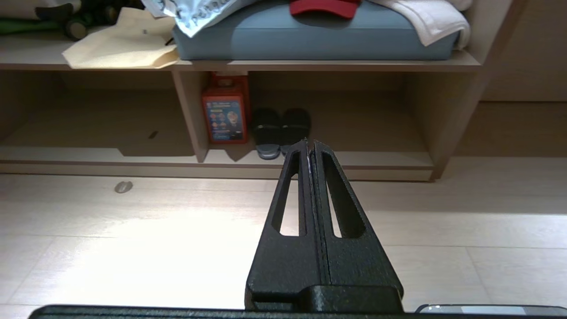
> Not the length, the width: how wide is the orange box at pixel (223, 99) in millimeters?
136mm
> Tell me the actual length of the orange box at pixel (223, 99). (in millimeters)
200mm
> Where along the depth axis is the blue cushion, counting from the camera in millimeters?
716mm
